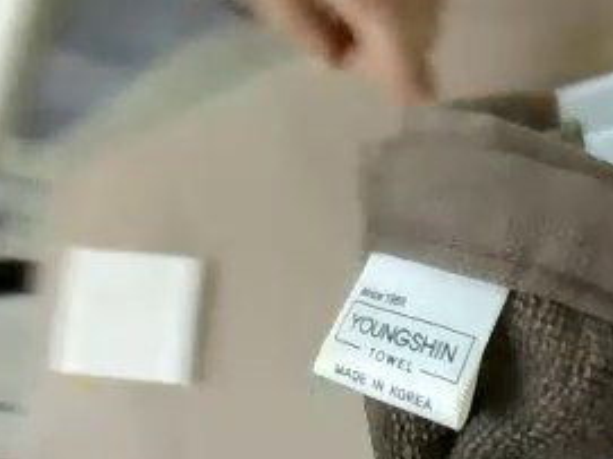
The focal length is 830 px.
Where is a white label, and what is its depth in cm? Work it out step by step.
Location: (408, 338)
Edge pixels: (387, 404), (432, 268)
Apparent size = sqrt((432 - 387)**2 + (404 - 268)**2) = 143 px
Real size ~ 2.0 cm
Depth = focal length * real size / apparent size = 830 * 2.0 / 143 = 11.6 cm
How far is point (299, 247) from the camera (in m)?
0.574
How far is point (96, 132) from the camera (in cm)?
320.6
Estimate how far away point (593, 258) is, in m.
0.108
